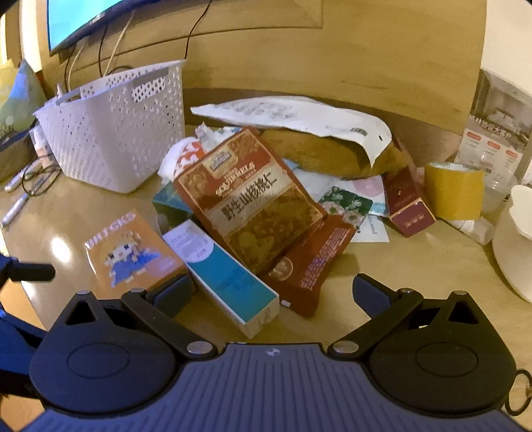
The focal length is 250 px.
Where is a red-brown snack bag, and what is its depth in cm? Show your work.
Location: (249, 199)
Endpoints: (207, 154), (289, 245)
Apparent size = sqrt((289 - 207)^2 + (245 - 154)^2) = 122 px
Physical size: about 12.3 cm
Depth = focal length * physical size / apparent size = 250 * 12.3 / 122 = 25.2 cm
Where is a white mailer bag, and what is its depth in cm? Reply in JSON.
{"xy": [299, 116], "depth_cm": 27.3}
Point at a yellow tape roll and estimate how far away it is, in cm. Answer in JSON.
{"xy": [454, 191], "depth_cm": 23.2}
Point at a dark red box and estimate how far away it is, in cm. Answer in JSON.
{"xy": [407, 206], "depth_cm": 23.5}
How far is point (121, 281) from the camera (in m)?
0.178
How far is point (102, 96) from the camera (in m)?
0.223
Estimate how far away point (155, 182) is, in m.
0.358
